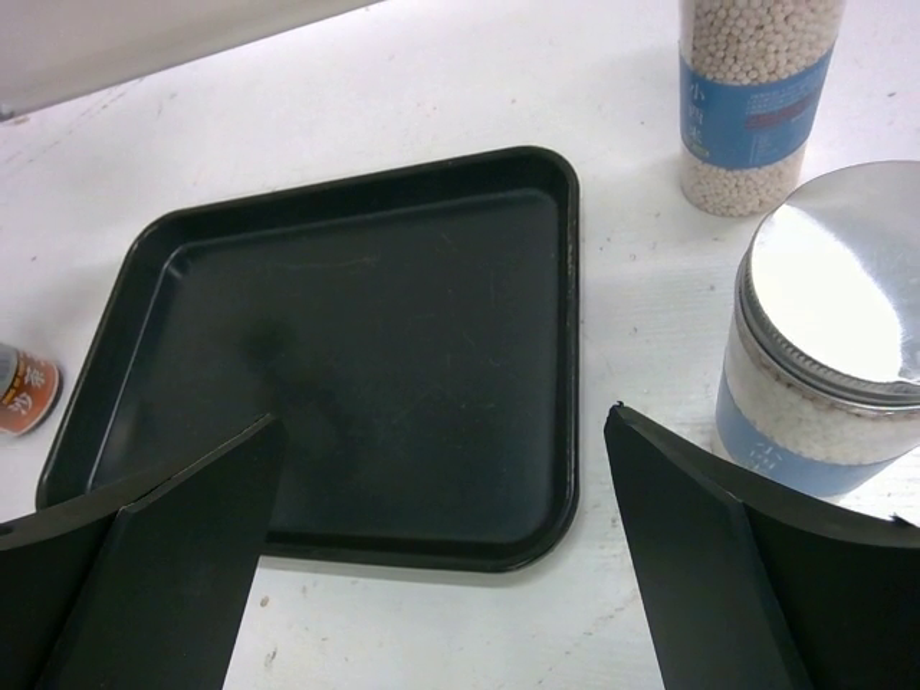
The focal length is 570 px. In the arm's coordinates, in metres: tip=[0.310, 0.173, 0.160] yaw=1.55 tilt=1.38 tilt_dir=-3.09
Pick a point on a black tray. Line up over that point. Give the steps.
Black tray: pixel (391, 312)
Where the gripper would land: (550, 518)
Offset right in the picture: about -0.090 m
Offset up in the picture: about 0.133 m
Picture right, in the arm's axes = (cos(yaw), sin(yaw)) = (cos(1.55), sin(1.55)) = (0.021, 1.000)
Picture up, in the arm's axes = (-sin(yaw), cos(yaw)) = (-1.000, 0.021)
Move = offset right * picture right + offset up * picture up = -0.090 * (0.021, 1.000) + 0.133 * (-1.000, 0.021) = (-0.135, -0.087) m
Target = tip + move = (0.310, 0.173) + (-0.135, -0.087) = (0.175, 0.086) m
Distance to move = sqrt((-0.135)^2 + (-0.087)^2) = 0.161 m
Already lined up (within 0.02 m)? 0.161 >= 0.02, so no
